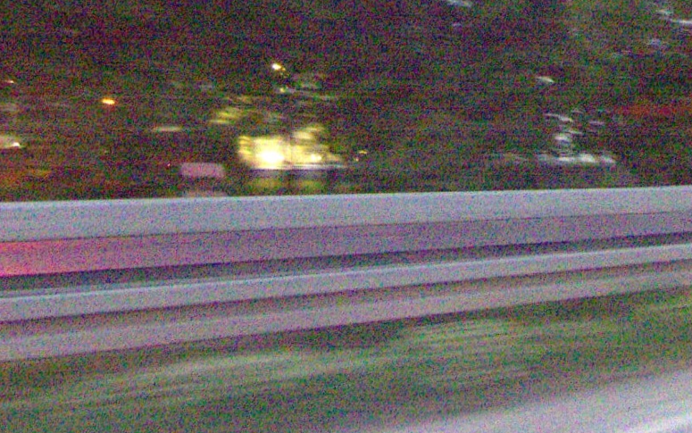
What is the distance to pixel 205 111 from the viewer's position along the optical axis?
57.6 feet

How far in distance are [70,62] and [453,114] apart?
8.05 m

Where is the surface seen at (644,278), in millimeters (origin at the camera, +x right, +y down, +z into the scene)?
(2180, 438, 6328)

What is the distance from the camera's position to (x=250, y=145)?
3877 cm

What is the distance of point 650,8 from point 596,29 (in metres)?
2.87

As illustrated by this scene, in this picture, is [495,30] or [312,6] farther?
[495,30]

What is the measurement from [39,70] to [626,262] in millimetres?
13332

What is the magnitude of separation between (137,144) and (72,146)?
1.30 metres

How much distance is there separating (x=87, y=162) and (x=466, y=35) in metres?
8.29

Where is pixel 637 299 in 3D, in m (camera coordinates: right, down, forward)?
(2.09, 0.57, 6.22)

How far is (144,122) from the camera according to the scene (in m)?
16.6

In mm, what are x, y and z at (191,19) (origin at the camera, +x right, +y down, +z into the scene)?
(-3028, -3752, 17430)

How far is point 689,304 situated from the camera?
6251 millimetres

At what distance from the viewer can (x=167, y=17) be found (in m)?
17.2

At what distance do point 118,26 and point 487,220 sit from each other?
42.9ft

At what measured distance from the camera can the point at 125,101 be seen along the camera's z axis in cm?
1663

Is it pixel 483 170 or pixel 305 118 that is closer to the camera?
pixel 483 170

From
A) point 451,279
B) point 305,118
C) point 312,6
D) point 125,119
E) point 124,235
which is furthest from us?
point 305,118

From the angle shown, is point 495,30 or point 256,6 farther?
point 495,30

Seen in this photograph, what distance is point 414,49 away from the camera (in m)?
18.9

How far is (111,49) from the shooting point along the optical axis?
673 inches

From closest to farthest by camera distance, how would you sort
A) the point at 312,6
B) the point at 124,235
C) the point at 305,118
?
1. the point at 124,235
2. the point at 312,6
3. the point at 305,118

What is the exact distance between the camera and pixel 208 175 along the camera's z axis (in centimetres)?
1774
